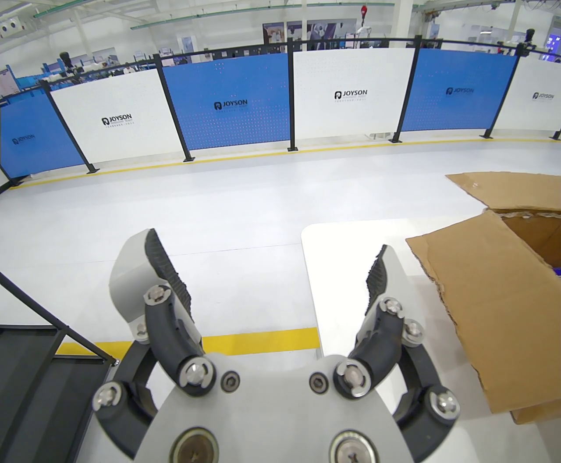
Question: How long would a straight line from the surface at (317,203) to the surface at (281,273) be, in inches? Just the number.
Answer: 30.6

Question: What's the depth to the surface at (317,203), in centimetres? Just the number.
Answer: 176.6

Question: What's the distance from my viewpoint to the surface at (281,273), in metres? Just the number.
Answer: 1.275

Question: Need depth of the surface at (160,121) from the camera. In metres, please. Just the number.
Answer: 2.335

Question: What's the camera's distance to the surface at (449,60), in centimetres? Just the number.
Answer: 209.7

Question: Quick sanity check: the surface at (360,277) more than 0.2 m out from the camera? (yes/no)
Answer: Yes

